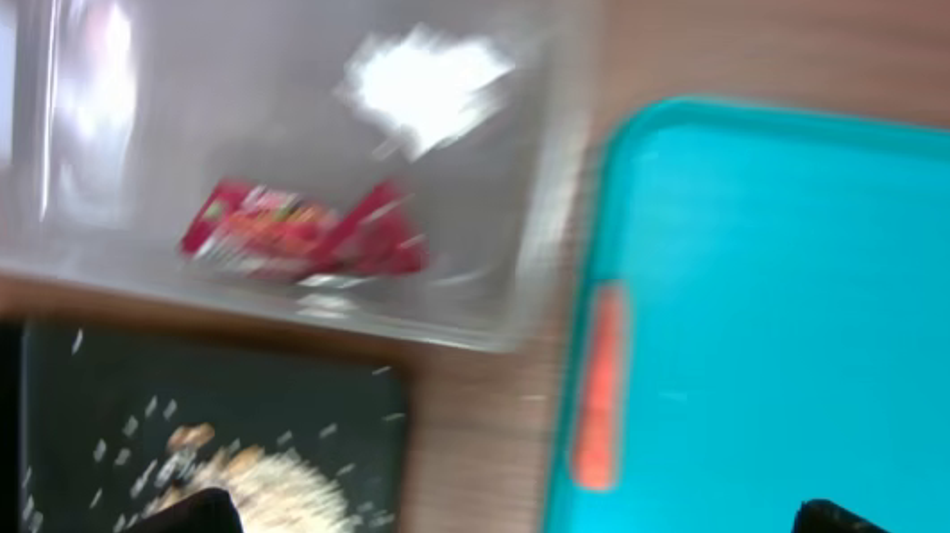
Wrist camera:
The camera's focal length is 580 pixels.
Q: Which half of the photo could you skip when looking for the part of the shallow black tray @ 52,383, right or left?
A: right
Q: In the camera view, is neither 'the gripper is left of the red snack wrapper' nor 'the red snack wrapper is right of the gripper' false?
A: no
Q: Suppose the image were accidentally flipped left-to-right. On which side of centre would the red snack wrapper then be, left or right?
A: right
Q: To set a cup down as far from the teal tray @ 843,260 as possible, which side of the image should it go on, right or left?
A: left
